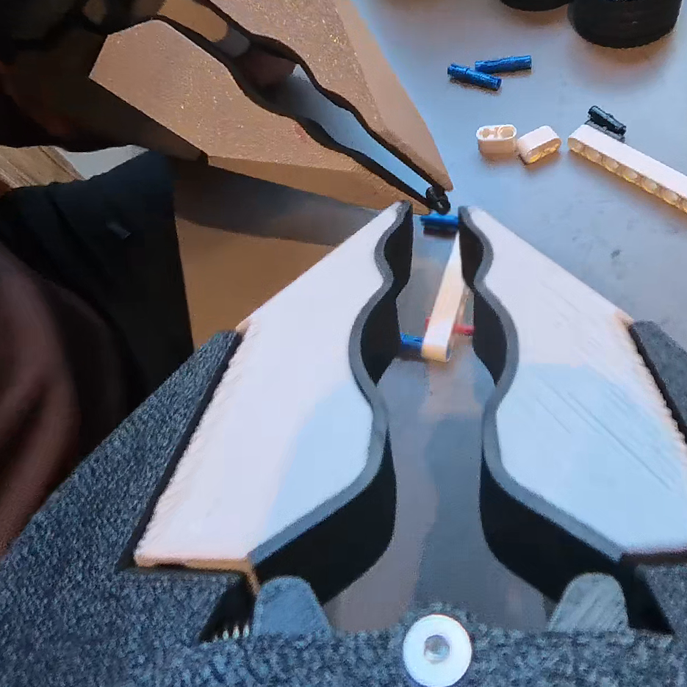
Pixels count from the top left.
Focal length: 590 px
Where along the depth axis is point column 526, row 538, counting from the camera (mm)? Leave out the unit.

72

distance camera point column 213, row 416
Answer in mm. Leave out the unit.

85

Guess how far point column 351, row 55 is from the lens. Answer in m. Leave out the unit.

0.152

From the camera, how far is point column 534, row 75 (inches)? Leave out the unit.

8.8

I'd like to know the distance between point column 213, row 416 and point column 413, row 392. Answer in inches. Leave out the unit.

4.3

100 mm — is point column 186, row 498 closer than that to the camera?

yes

